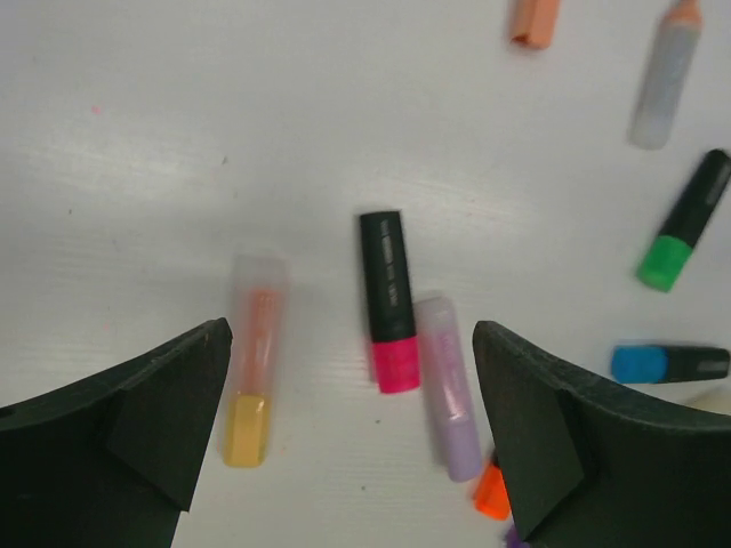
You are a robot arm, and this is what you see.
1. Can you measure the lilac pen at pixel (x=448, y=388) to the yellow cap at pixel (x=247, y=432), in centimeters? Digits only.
11.9
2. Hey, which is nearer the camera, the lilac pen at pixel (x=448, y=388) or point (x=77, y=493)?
point (x=77, y=493)
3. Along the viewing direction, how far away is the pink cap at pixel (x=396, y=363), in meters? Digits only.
0.257
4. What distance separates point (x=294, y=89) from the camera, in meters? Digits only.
0.234
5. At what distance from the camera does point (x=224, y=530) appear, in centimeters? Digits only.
26.0
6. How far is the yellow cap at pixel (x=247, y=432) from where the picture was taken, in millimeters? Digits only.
242
